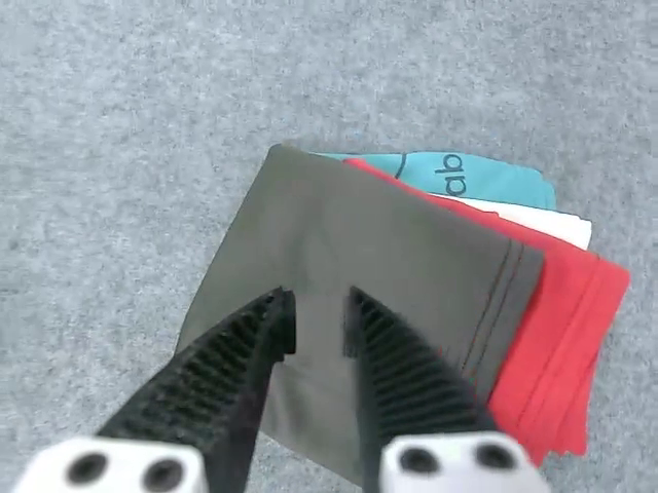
What's the distance from my viewpoint to the spot at (125, 112)?
(a) 29.5 centimetres
(b) 64.3 centimetres
(c) 13.5 centimetres
=> (a)
Which is at a greater distance from the camera, the spot at (406, 209) or the spot at (546, 44)?
(a) the spot at (406, 209)
(b) the spot at (546, 44)
=> (b)
Judging from the image, how far is the spot at (546, 44) from the spot at (125, 112)?
(a) 28.7 centimetres
(b) 15.3 centimetres
=> (a)
What distance is there between the spot at (289, 275) and the spot at (116, 380)?
(a) 12.7 centimetres
(b) 8.7 centimetres
(c) 5.9 centimetres
=> (a)
Between the spot at (289, 275) and the spot at (565, 153), which is at greater depth?
(a) the spot at (565, 153)
(b) the spot at (289, 275)
=> (a)
Tell me the distance from the viewpoint to the spot at (116, 380).
(a) 28.6 centimetres
(b) 52.0 centimetres
=> (a)
